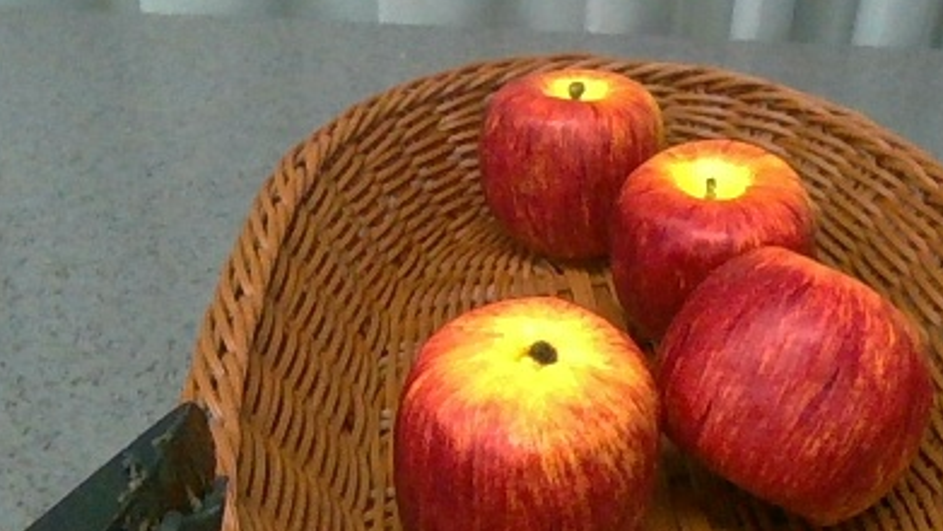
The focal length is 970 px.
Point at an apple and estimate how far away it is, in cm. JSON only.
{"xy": [526, 416], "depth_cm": 22.0}
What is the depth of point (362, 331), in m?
0.33
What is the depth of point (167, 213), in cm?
42.7
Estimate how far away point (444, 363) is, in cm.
23.3
